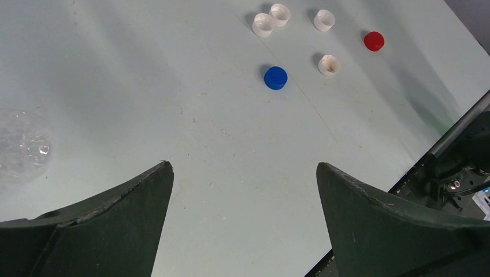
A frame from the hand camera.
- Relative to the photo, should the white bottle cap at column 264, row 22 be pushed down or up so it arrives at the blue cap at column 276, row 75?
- down
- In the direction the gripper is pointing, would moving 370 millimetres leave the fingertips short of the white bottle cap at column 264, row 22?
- no
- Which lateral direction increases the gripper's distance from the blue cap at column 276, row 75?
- left
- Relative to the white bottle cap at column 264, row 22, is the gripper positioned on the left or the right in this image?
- left
